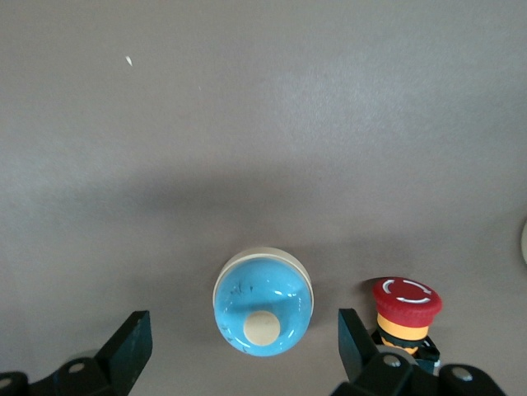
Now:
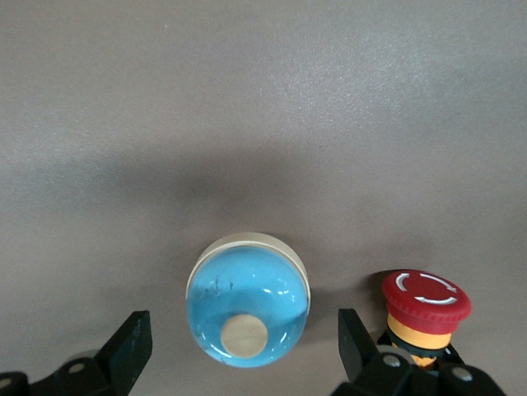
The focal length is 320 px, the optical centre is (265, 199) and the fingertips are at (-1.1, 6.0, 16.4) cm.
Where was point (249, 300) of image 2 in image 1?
[266, 300]
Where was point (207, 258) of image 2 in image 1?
[231, 268]
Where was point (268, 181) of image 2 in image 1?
[278, 205]
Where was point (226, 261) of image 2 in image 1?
[246, 269]
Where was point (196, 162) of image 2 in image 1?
[212, 188]
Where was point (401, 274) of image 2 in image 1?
[387, 280]
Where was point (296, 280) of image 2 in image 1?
[302, 285]
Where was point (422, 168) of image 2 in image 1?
[402, 194]
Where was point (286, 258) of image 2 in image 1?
[294, 267]
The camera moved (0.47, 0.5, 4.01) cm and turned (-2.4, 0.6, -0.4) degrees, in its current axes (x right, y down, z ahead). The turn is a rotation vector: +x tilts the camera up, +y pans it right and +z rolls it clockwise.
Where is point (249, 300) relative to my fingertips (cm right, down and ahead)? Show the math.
In image 1: (266, 300)
Lens distortion: small, but the shift is too small to rely on once the turn is undone
Depth by eye ≈ 13.7 cm
Right of the camera = (x - centre x) · depth / focal length = (249 - 265) · 13.7 / 320 = -0.7 cm
Down from the camera = (y - centre y) · depth / focal length = (300 - 199) · 13.7 / 320 = 4.3 cm
From the fingertips = (right, down, depth) - fingertips = (-0.7, 4.3, 13.7) - (-1.1, 6.0, 16.4) = (0.4, -1.7, -2.7) cm
Between the fingers? no
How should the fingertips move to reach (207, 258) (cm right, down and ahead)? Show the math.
In image 1: (231, 268)
Lens distortion: small
Without the rotation = (231, 268) rotated by (2.4, -0.6, 0.4) degrees = (227, 254)
Disparity in x = 227 - 207 = 20 px
Pixels from centre = 227 - 265 = -38 px
Depth = (focal length · move right - pixels from centre · move ahead) / disparity = (320 · 0.47 - (-38) · 4.01) / 20 = (150.4 - (-152.38)) / 20 = 302.78 / 20 = 15.1 cm
Right of the camera = (x - centre x) · depth / focal length = (207 - 265) · 15.1 / 320 = -2.7 cm
Down from the camera = (y - centre y) · depth / focal length = (258 - 199) · 15.1 / 320 = 2.8 cm
From the fingertips = (right, down, depth) - fingertips = (-2.7, 2.8, 15.1) - (-1.1, 6.0, 16.4) = (-1.6, -3.2, -1.3) cm
Between the fingers? no
